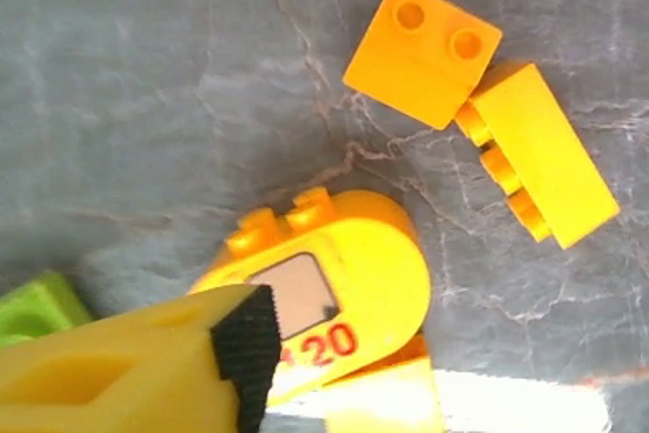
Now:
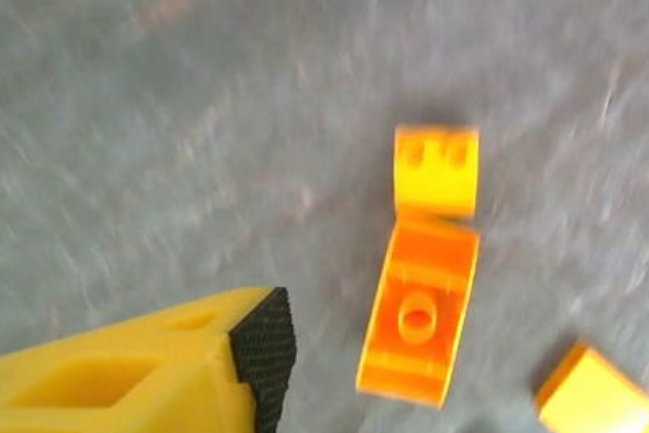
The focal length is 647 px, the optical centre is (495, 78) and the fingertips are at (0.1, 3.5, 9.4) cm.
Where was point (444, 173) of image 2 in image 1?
[444, 53]
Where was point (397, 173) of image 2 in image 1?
[378, 21]
